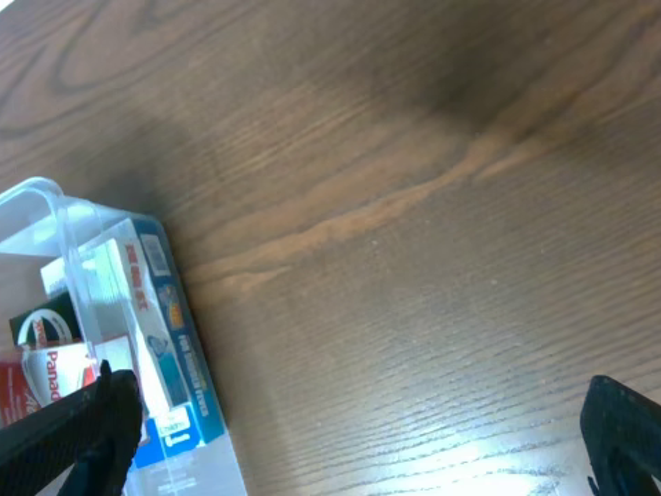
1. Going 5 inches along the direction the fingers point: short of the container @ (32, 226) still? (Y/N)
Y
2. If you want to line up with the container @ (32, 226), is it a left or a right move? Tell me briefly.
Should be left.
